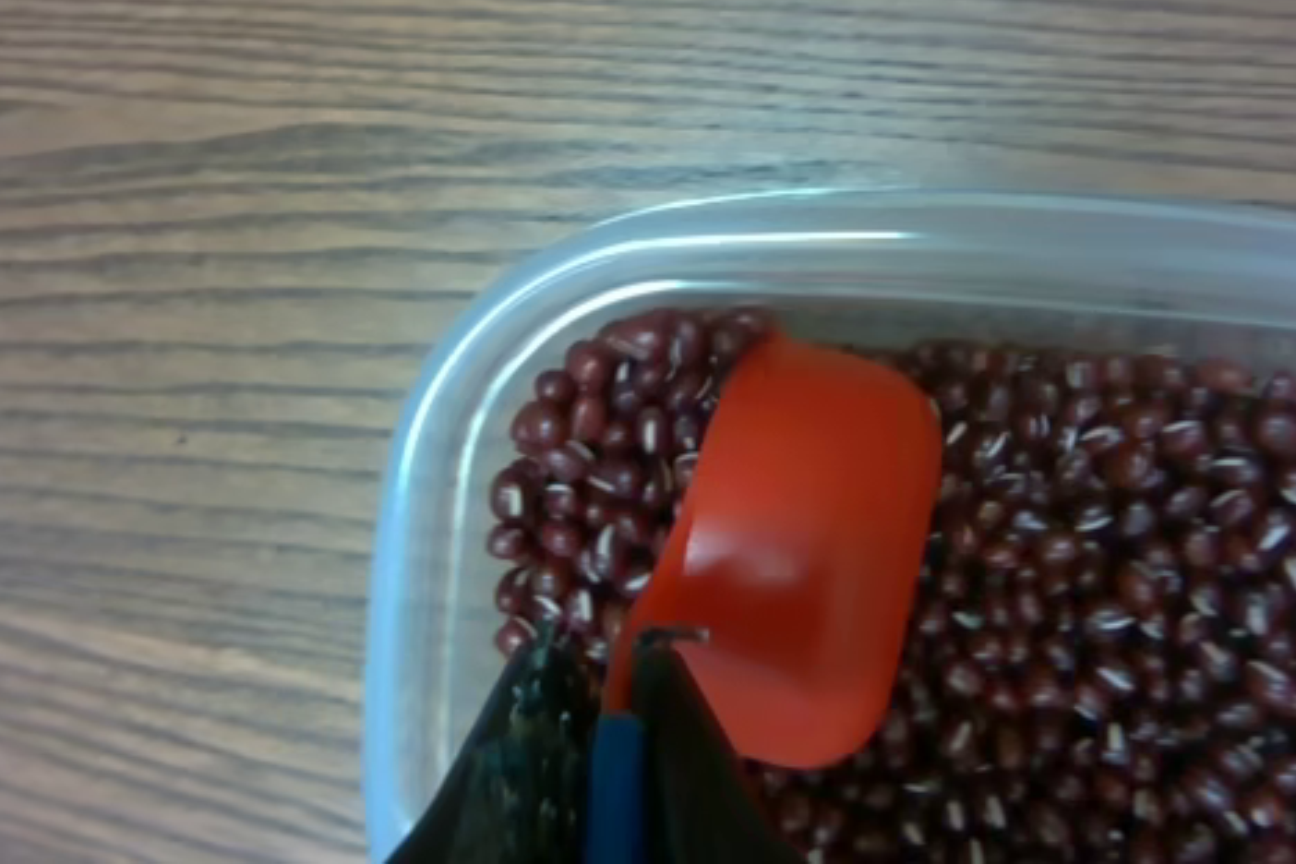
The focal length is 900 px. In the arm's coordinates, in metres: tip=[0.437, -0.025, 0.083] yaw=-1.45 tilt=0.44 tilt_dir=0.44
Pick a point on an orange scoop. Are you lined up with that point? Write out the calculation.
Orange scoop: at (787, 563)
Spot straight below the gripper: (688, 531)
Gap right in the image ≈ 0.018 m
Gap up in the image ≈ 0.009 m (as if seen from straight overhead; perspective puts the point's pixel below the landing spot)
Image right, in the arm's axes = (cos(yaw), sin(yaw)) = (cos(-1.45), sin(-1.45)) = (0.121, -0.993)
Image up, in the arm's axes = (-sin(yaw), cos(yaw)) = (0.993, 0.121)
Move = gap right * image right + gap up * image up = 0.018 * (0.121, -0.993) + 0.009 * (0.993, 0.121) = (0.011, -0.017) m
Target = tip + move = (0.437, -0.025) + (0.011, -0.017) = (0.448, -0.042) m
Length of the move = sqrt(0.011^2 + (-0.017)^2) = 0.02025 m
Lined up (within 0.02 m)? 0.02025 >= 0.02, so no
